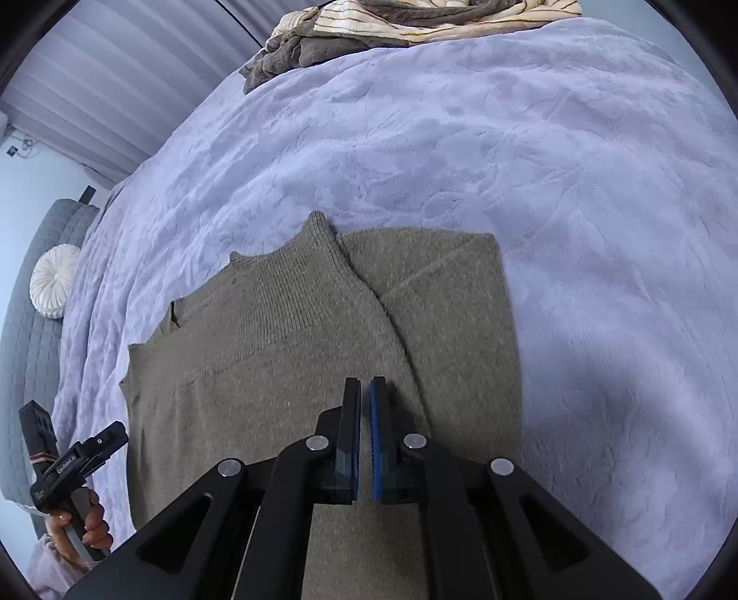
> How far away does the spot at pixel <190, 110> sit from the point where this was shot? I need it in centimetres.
I'd say 108.5 centimetres.
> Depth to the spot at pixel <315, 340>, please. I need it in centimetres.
I'd say 16.2 centimetres.
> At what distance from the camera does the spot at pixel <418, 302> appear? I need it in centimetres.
Estimated at 14.1 centimetres.
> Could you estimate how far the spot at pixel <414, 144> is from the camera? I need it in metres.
It's about 0.159 metres away.
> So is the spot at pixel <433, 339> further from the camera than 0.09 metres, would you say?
yes
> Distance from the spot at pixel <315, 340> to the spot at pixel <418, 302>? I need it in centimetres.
Around 6.3 centimetres, point to point.
